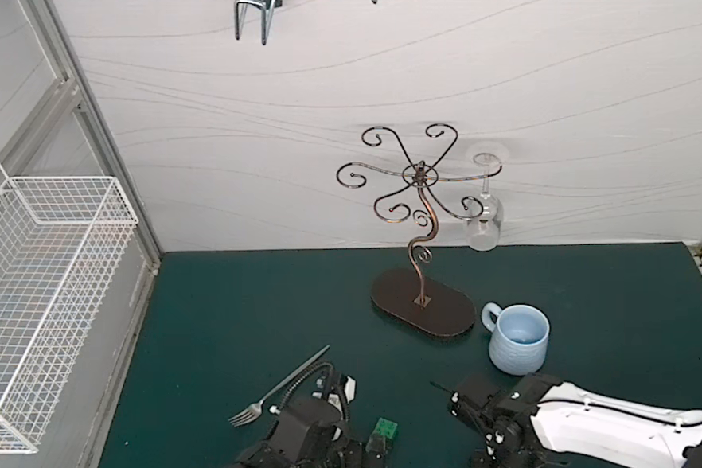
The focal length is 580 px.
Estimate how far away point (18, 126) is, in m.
0.838
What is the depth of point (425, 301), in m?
1.128
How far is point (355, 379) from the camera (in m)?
0.796
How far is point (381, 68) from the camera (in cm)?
93.9
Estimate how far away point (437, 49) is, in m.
0.918
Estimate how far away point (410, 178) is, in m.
0.904
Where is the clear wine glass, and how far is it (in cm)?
(484, 221), 100.5 cm
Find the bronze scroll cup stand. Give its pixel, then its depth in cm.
(413, 302), 113.0 cm
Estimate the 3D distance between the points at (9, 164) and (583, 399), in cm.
79.6
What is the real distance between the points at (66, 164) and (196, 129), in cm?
22.1
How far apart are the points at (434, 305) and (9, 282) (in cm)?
67.8
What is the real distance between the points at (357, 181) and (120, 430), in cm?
58.2
